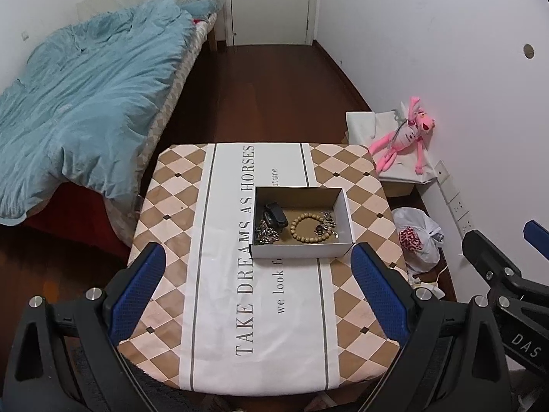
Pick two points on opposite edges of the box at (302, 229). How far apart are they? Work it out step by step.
Physical span ≈ 13.3 cm
Edges: (302, 187), (302, 258)
Span in pixels = 258 - 187 = 71 px
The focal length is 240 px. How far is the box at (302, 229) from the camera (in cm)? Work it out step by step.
Distance from the camera = focal length · physical span / span in pixels = 240 · 13.3 / 71 = 45.0 cm
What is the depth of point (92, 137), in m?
0.448
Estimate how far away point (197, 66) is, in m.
1.929
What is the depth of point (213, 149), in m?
0.605
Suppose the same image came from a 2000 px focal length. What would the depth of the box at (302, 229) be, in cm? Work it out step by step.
Distance from the camera = focal length · physical span / span in pixels = 2000 · 13.3 / 71 = 374.6 cm
